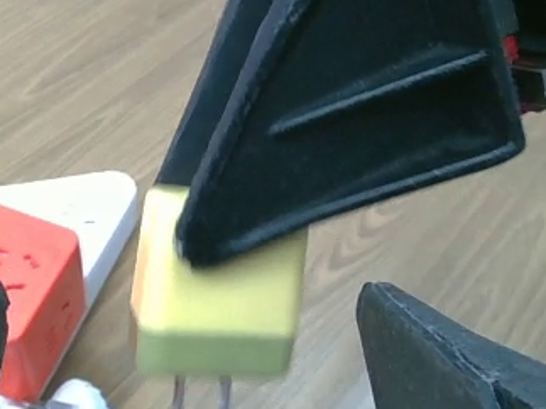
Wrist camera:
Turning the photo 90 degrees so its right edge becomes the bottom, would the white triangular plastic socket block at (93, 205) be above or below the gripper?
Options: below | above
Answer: above
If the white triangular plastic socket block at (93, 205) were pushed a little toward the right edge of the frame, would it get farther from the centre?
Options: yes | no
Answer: no
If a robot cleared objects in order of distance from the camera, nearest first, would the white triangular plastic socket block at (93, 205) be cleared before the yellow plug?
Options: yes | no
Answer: no
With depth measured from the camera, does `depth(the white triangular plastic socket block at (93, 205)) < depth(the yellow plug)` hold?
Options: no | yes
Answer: no
